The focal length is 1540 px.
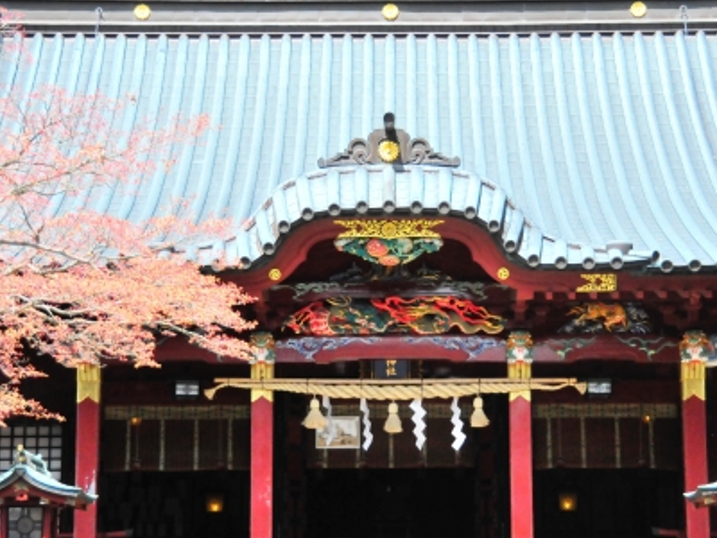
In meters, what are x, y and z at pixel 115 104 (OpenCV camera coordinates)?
(-2.90, -1.96, 18.48)

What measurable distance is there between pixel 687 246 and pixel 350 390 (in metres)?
3.74

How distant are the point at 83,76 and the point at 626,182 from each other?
22.8 feet

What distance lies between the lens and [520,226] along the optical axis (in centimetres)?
1467

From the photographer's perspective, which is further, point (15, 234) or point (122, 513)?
point (122, 513)

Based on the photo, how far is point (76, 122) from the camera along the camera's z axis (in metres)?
17.2

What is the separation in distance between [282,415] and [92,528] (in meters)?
2.91

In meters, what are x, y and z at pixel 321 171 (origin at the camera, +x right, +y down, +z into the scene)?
(-0.35, -0.94, 14.79)

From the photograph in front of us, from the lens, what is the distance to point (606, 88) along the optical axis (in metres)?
19.0

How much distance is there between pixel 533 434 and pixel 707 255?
3632mm

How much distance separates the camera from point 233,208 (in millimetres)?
16648

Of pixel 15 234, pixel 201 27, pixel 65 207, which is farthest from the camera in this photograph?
pixel 201 27

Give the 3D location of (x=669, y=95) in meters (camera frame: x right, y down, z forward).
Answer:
(3.81, -2.12, 18.81)

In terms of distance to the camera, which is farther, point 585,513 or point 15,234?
point 585,513

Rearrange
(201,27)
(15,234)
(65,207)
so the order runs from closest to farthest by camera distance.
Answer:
(15,234) → (65,207) → (201,27)

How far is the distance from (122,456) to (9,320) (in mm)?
4375

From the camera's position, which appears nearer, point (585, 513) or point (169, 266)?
point (169, 266)

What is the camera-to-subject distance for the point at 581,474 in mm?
19293

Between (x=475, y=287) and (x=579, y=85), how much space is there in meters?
4.66

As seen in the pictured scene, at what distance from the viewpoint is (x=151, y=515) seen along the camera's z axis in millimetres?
19418

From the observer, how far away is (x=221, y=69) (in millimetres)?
19634

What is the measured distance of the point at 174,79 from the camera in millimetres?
19361

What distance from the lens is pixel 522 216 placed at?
1476 centimetres
